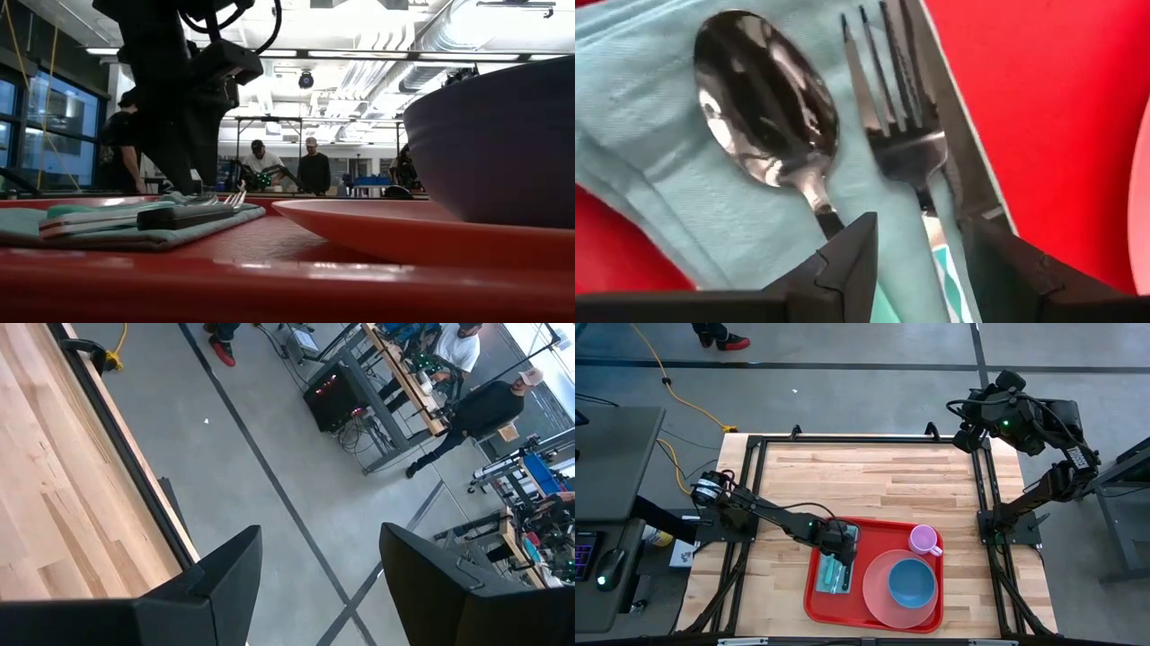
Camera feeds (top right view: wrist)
[request] Which lies at a shorter distance from the camera: the knife at [958, 162] or the spoon at [763, 96]?
[reply] The spoon
[request] Before I do anything, I need to know how wide the spoon at [763, 96] is.
[reply] 4.1 centimetres
[request] Tell me how far into the scene the fork at [898, 121] sits, measured from the camera.
[reply] 12.7 centimetres
